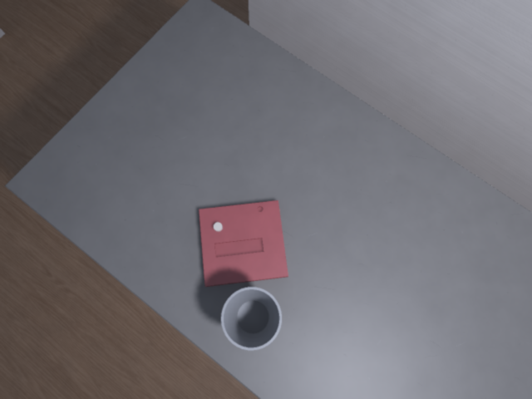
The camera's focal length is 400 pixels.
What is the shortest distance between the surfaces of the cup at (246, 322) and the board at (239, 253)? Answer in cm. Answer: 2.5 centimeters.
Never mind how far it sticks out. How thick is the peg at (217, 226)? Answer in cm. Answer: 1.4 centimeters.
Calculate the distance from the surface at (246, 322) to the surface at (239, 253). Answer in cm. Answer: 10.7 centimeters.
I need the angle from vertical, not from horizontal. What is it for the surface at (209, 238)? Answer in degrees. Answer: 89°.
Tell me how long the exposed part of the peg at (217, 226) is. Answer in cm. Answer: 0.8 centimeters.
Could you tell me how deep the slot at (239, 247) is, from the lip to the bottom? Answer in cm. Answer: 0.6 centimeters.
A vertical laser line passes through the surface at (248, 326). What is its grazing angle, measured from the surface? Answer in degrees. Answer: 89°.
